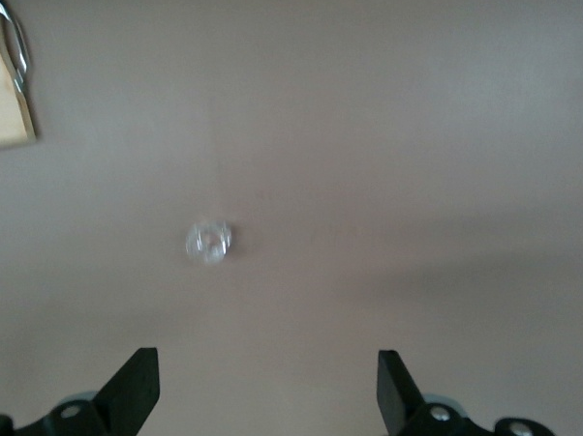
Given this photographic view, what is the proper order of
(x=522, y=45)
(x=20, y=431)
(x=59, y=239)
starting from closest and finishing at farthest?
(x=20, y=431)
(x=522, y=45)
(x=59, y=239)

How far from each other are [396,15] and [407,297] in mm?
381

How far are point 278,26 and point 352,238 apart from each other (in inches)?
11.74

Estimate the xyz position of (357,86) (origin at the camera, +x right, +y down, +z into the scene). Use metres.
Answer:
(0.088, -0.174, 0.495)

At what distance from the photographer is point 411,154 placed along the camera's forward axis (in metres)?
0.507

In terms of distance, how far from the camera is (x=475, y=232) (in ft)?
1.709

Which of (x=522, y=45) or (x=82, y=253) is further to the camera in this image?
(x=82, y=253)

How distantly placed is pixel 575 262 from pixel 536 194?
0.118 metres

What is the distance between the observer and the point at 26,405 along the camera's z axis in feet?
1.871

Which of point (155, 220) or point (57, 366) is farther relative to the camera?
point (57, 366)

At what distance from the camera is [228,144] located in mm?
509

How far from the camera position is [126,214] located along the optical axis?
52.5 cm

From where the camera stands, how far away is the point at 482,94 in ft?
1.618

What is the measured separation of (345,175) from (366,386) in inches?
12.51

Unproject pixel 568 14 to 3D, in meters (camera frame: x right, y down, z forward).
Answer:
(0.357, -0.261, 0.477)

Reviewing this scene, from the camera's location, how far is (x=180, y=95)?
0.501 metres

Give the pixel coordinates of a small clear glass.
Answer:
(208,242)

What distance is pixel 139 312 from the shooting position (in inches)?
21.51
